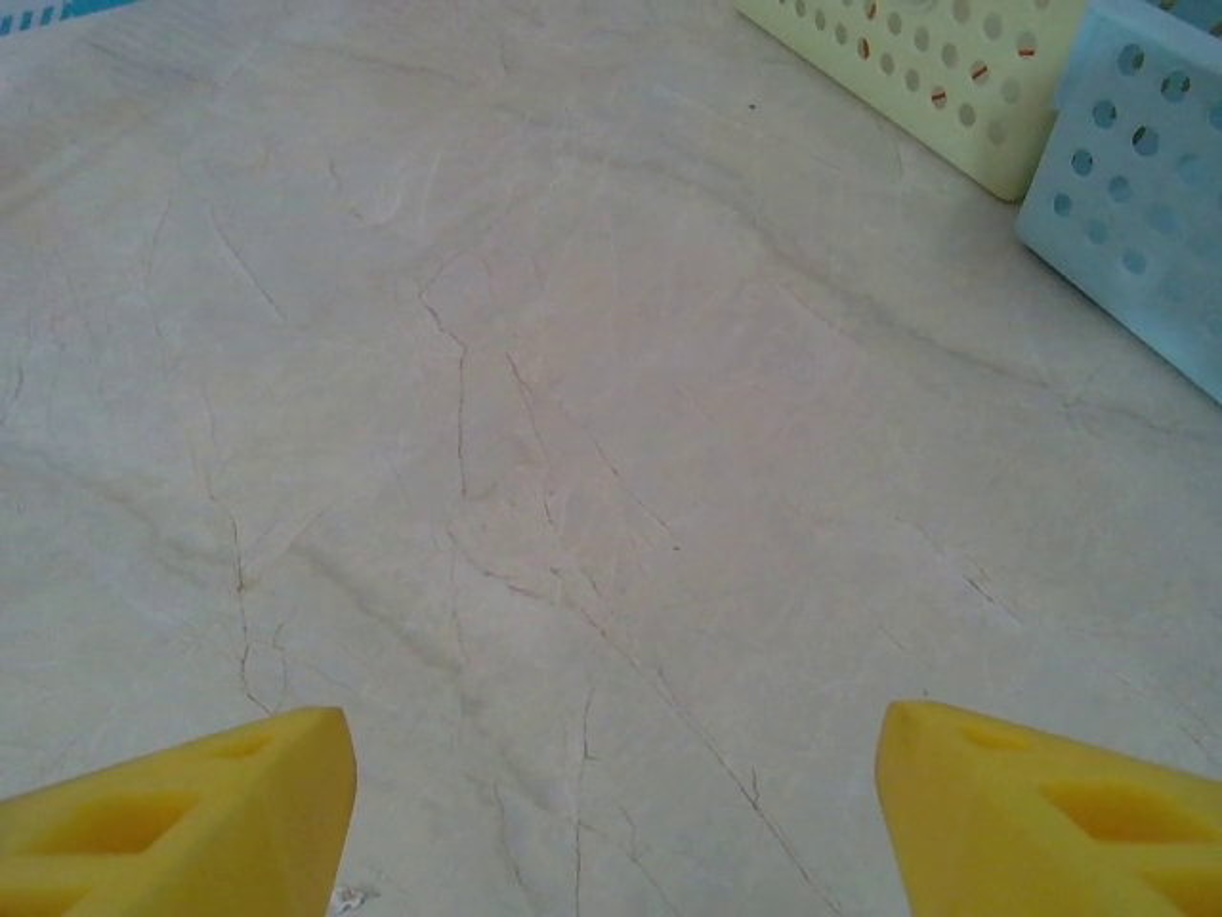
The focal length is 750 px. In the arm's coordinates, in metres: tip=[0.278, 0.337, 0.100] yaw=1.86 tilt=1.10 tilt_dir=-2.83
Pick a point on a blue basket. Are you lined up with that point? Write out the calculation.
Blue basket: at (1121, 211)
Where the gripper would land if lowered straight down: (630, 861)
Offset right in the image ≈ 0.146 m
Offset up in the image ≈ 0.158 m
Image right, in the arm's axes = (cos(yaw), sin(yaw)) = (cos(1.86), sin(1.86)) = (-0.285, 0.958)
Image up, in the arm's axes = (-sin(yaw), cos(yaw)) = (-0.958, -0.285)
Move = offset right × image right + offset up × image up = 0.146 × (-0.285, 0.958) + 0.158 × (-0.958, -0.285) = (-0.193, 0.095) m
New position = tip + move = (0.278, 0.337) + (-0.193, 0.095) = (0.085, 0.432) m
Distance to move = √((-0.193)² + 0.095²) = 0.215 m
Lined up (within 0.02 m)? 0.215 ≥ 0.02, so no
